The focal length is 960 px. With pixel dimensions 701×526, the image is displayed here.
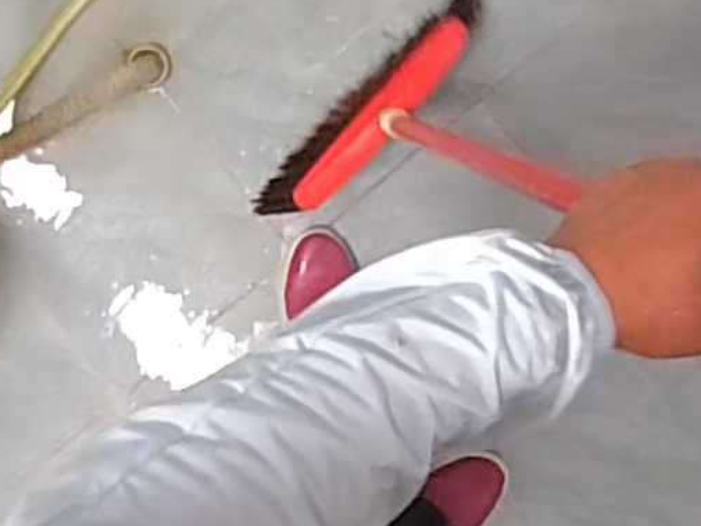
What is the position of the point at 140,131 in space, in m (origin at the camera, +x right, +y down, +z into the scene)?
(-0.276, -0.173, 1.230)

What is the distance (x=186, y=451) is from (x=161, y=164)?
961 mm

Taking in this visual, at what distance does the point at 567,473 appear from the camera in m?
1.26

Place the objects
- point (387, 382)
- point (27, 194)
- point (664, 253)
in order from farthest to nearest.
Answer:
point (27, 194) > point (664, 253) > point (387, 382)

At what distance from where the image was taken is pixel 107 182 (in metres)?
1.24

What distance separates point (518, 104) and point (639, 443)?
1.527 feet

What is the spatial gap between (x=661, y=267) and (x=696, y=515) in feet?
3.27

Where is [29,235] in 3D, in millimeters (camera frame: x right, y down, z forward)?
(-426, -37, 1232)

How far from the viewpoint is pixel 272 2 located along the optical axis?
1224mm

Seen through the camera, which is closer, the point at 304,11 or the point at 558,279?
the point at 558,279

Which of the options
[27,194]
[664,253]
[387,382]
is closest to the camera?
[387,382]

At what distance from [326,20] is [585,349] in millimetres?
928

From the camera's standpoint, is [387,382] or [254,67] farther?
[254,67]

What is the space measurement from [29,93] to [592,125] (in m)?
0.75

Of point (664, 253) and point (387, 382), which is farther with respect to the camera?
point (664, 253)

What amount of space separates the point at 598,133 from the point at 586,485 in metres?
0.46

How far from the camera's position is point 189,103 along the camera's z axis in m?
1.24

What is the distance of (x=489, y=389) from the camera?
367mm

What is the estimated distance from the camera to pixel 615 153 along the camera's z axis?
52.17 inches

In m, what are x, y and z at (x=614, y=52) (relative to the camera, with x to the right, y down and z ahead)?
(0.341, -0.277, 1.296)

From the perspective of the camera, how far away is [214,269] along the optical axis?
4.119ft

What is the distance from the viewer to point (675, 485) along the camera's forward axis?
4.201 feet

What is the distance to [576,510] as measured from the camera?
49.89 inches
